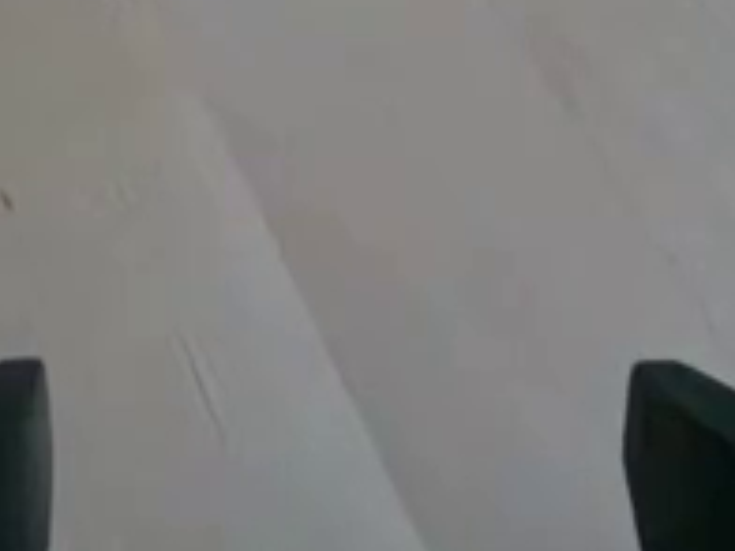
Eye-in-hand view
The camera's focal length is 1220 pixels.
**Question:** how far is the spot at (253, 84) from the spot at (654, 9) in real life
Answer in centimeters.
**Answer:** 6.1 centimeters

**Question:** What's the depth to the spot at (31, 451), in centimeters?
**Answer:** 9.1 centimeters

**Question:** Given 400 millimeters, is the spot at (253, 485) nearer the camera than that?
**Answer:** yes

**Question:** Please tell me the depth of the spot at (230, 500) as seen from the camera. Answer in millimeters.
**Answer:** 158 millimeters

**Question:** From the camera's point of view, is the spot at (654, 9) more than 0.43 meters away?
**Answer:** no

